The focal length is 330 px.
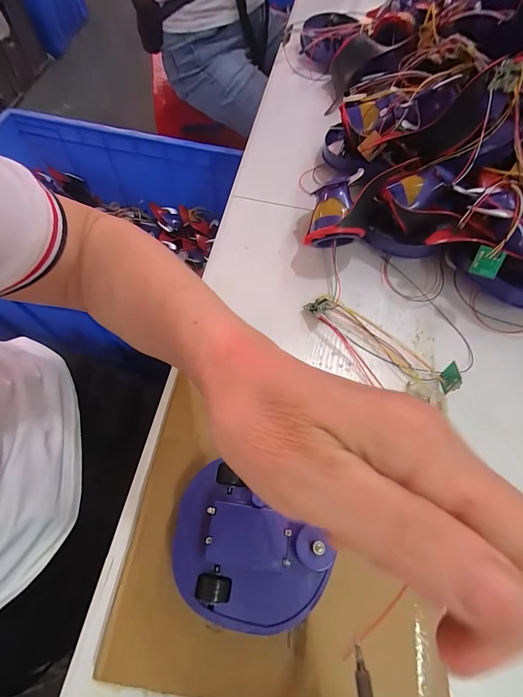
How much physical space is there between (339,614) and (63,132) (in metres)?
0.91

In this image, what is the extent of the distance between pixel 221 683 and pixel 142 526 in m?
0.11

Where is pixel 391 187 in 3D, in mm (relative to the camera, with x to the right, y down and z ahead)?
(132, -163, 337)

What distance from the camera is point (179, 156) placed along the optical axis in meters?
0.67

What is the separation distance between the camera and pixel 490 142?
351mm

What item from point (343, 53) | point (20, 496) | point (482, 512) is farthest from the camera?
point (343, 53)

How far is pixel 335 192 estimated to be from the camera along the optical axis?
327 millimetres

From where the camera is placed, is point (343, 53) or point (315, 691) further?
point (343, 53)

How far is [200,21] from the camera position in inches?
30.24

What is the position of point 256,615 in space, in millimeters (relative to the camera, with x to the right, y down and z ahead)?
(-3, 172, 214)

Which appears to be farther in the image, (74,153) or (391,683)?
(74,153)

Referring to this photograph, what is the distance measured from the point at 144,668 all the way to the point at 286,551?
114mm

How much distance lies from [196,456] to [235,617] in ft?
0.35

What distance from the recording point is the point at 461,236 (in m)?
0.31

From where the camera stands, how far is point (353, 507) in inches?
3.51

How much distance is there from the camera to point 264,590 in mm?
220

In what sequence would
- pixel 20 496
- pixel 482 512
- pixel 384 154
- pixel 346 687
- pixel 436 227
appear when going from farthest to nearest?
pixel 384 154
pixel 436 227
pixel 20 496
pixel 346 687
pixel 482 512

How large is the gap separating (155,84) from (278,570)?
1.21 meters

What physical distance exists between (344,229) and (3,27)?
215.7cm

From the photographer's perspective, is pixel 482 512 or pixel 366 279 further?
pixel 366 279

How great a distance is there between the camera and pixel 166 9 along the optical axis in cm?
79.7

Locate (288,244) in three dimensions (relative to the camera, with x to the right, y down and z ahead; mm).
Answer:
(30, -116, 373)

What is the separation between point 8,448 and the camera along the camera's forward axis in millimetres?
291
